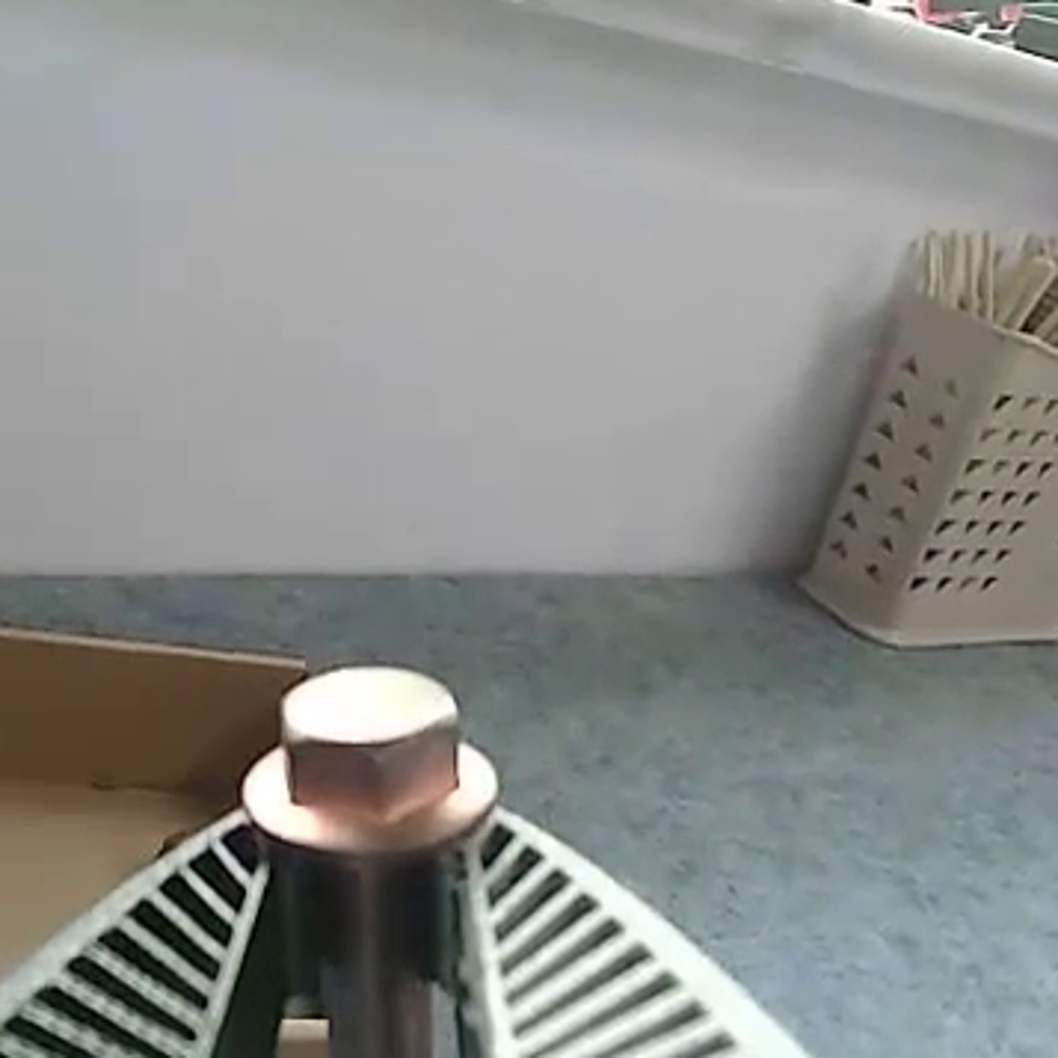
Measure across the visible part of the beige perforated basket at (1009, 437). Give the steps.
True size ≈ 15.3 cm
Edges: (942, 640), (1047, 344)
Apparent size = √((1047 - 942)² + (640 - 344)²) = 314 px
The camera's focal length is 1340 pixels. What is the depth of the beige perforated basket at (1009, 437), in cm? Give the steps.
Distance from the camera = focal length × true size / apparent size = 1340 × 15.3 / 314 = 65.3 cm
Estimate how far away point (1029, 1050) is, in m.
0.416
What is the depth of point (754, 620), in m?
0.647
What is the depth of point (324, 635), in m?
0.531
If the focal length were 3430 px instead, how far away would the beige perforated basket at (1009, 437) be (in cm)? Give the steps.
Distance from the camera = focal length × true size / apparent size = 3430 × 15.3 / 314 = 167.1 cm
